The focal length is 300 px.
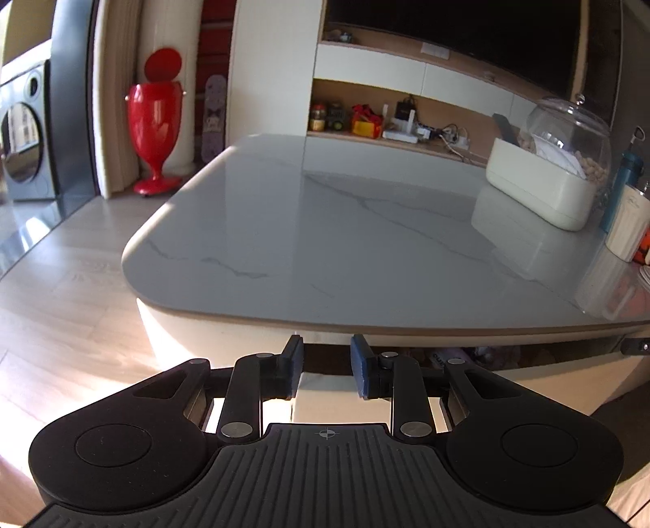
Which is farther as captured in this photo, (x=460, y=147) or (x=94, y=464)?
(x=460, y=147)

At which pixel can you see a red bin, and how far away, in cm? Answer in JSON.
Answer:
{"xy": [156, 118], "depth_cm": 115.5}

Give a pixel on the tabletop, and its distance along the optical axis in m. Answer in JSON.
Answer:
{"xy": [325, 227], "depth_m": 0.284}

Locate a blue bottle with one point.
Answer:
(626, 178)

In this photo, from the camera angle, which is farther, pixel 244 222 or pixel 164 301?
pixel 244 222

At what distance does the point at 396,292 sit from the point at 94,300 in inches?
34.27

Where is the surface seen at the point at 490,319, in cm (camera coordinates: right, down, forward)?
(12.7, 2.4, 20.5)

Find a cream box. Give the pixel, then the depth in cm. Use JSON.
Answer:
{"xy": [540, 186], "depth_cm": 42.4}

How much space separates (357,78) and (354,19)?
0.359 metres

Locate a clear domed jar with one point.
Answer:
(568, 133)

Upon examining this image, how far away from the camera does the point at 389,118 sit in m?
1.664

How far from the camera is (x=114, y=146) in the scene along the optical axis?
126.9 centimetres

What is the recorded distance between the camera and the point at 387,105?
63.06 inches

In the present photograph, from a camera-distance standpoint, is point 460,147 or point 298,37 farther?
point 460,147

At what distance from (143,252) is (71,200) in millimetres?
1762

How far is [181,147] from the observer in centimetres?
143.9

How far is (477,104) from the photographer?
53.52 inches

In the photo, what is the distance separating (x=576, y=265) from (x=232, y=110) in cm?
161.9

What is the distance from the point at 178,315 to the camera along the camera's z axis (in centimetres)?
18.2

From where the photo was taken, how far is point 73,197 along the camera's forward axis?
1.400m

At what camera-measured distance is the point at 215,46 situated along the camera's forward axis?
54.06 inches

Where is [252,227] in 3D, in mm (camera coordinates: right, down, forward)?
(-58, -52, 270)
